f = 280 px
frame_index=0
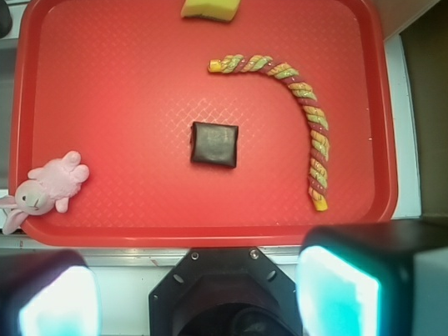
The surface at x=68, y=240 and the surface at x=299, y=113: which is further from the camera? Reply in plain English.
Seen from the camera, of the surface at x=68, y=240 and the surface at x=299, y=113 the further one is the surface at x=299, y=113.

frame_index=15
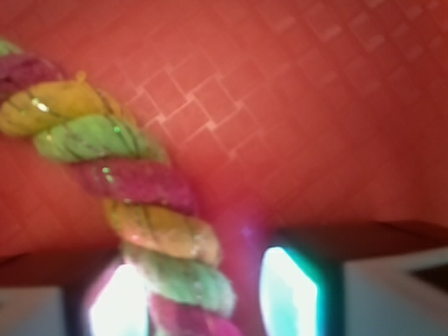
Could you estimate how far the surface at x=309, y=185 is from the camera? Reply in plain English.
Along the camera's viewing axis, the surface at x=309, y=185 is 0.072 m out.

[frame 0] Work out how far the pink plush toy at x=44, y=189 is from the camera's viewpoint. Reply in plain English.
The scene depth at the pink plush toy at x=44, y=189 is 0.244 m.

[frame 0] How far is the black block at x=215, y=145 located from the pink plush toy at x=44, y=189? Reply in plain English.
The 3D distance between the black block at x=215, y=145 and the pink plush toy at x=44, y=189 comes to 0.170 m.

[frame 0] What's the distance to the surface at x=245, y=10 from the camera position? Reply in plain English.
The surface at x=245, y=10 sits 0.312 m from the camera.

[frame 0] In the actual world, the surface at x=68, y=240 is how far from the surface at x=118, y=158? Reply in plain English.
The surface at x=68, y=240 and the surface at x=118, y=158 are 0.097 m apart.

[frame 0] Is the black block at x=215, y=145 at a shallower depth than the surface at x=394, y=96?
Yes

